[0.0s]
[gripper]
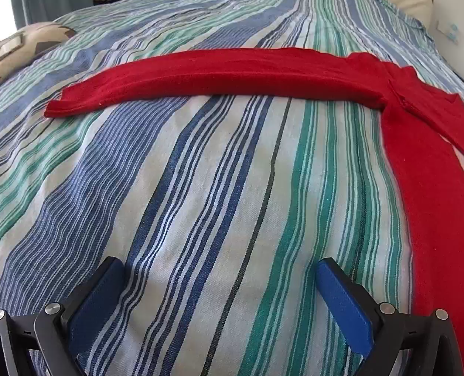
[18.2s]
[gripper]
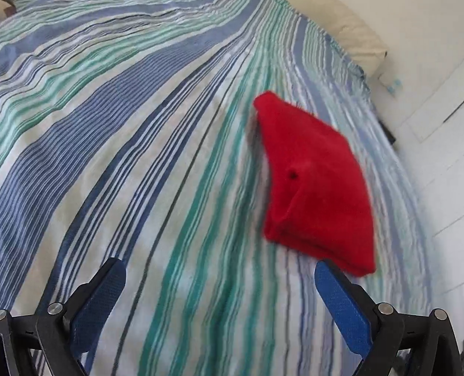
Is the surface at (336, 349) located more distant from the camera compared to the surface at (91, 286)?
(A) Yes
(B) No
A
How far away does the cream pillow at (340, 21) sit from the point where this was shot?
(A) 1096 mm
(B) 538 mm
A
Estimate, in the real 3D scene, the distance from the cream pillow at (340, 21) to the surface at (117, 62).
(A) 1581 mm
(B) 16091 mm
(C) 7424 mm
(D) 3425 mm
A
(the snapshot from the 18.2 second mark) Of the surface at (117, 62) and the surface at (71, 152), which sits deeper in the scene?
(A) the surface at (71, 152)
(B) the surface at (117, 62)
B
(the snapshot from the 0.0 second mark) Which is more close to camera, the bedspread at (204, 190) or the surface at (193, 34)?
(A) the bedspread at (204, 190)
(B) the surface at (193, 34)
A
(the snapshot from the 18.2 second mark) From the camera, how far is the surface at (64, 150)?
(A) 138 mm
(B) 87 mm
A
